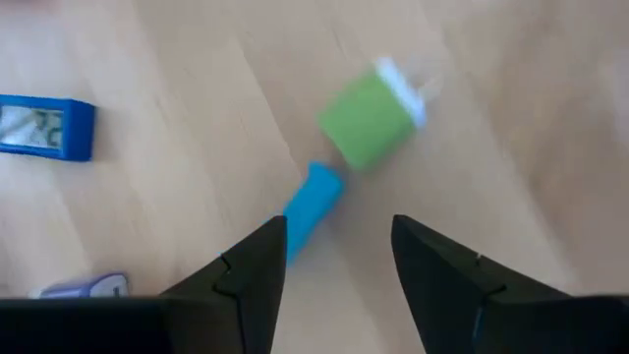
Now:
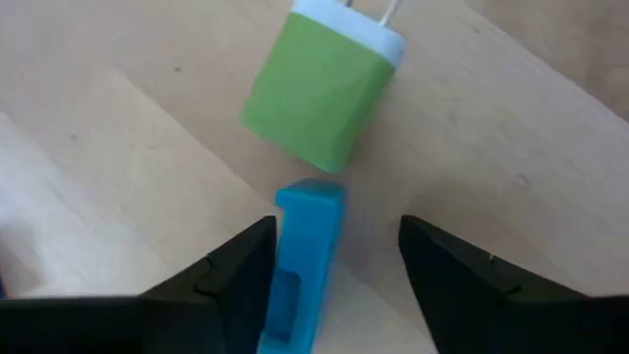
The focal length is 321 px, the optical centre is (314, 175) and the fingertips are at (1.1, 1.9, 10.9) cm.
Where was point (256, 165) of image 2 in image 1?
[300, 141]
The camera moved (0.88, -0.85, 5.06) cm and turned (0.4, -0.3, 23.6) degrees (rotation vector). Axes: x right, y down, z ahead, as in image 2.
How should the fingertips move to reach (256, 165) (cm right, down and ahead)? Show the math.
Match in image 1: (300, 141)
Lens distortion: small
Corrected for the turn = (300, 141) rotated by (-0.4, 0.3, -23.6) degrees = (290, 151)
Shift in x = 290 - 256 = 34 px
Pixels from centre = 290 - 314 = -24 px
Depth = (focal length * move right - pixels from centre * move ahead) / shift = (321 * 0.88 - (-24) * 5.06) / 34 = (282.48 - (-121.44)) / 34 = 403.92 / 34 = 11.9 cm
Right of the camera = (x - centre x) * depth / focal length = (256 - 314) * 11.9 / 321 = -2.2 cm
Down from the camera = (y - centre y) * depth / focal length = (165 - 175) * 11.9 / 321 = -0.4 cm
Offset = (right, down, depth) - fingertips = (-2.2, -0.4, 11.9) - (1.1, 1.9, 10.9) = (-3.3, -2.3, 1.0) cm
Is that point where the fingertips would close? no
